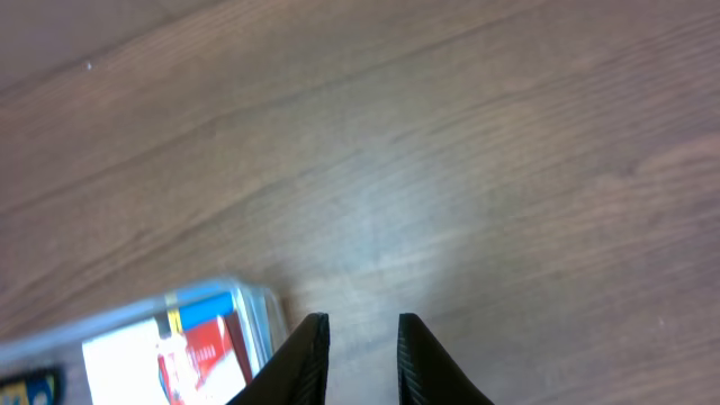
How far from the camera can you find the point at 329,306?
37.3 centimetres

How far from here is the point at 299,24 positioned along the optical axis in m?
0.44

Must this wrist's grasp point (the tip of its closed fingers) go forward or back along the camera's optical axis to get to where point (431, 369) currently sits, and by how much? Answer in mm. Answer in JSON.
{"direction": "back", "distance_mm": 31}

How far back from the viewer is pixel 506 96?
1.265ft

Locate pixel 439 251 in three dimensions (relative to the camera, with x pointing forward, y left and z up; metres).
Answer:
(0.367, -0.083, -0.051)

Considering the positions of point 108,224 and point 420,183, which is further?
point 108,224

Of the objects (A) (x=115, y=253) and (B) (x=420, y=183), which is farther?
(A) (x=115, y=253)

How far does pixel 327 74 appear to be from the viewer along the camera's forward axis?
1.381 ft

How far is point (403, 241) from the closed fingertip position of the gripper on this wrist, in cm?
28.3

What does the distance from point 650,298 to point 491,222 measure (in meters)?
0.16

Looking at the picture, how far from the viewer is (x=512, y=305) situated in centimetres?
34.8

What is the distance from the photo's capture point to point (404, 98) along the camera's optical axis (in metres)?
0.40

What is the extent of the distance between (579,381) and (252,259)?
1.107 feet

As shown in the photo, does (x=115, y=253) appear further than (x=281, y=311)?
Yes

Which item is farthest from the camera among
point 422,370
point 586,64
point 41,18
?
point 41,18

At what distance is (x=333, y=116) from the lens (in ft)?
1.35

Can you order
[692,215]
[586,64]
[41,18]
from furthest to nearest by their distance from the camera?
[41,18]
[586,64]
[692,215]

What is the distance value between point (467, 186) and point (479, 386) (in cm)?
19.2

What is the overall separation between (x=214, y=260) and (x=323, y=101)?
0.704 feet

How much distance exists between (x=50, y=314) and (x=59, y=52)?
32.4cm

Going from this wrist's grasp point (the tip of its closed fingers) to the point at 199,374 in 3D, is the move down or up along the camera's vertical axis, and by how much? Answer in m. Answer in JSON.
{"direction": "down", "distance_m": 0.115}

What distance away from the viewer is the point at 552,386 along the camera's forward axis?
13.01 inches

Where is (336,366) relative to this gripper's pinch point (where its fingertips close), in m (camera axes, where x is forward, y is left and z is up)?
(0.266, 0.019, -0.129)

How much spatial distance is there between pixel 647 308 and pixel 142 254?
1.702 ft

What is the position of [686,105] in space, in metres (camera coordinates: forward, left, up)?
(0.357, -0.326, 0.095)

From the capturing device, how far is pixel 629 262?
0.34m

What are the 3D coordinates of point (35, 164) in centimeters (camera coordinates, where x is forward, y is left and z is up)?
(45.8, 40.7, 4.6)
